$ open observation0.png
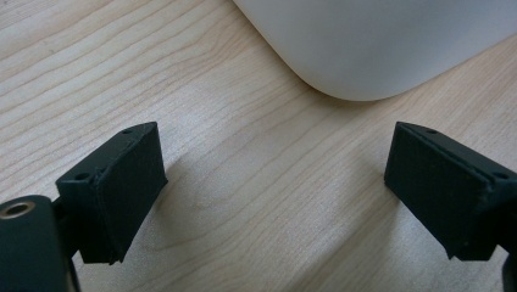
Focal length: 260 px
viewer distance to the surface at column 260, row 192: 12.8 cm
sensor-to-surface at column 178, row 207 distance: 12.3 cm
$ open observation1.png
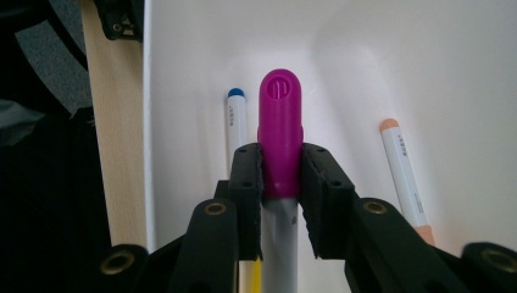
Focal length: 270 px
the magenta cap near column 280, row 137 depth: 10.0 cm
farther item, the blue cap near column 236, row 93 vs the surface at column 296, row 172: the blue cap near column 236, row 93
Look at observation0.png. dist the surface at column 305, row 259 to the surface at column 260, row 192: 3.7 cm
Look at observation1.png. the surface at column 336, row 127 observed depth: 23.1 cm
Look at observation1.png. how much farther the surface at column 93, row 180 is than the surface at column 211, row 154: 8.9 cm
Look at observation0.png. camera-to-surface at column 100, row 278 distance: 10.4 cm
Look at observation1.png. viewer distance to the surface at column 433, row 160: 20.8 cm
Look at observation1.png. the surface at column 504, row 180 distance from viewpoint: 15.8 cm
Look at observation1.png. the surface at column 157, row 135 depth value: 8.5 cm
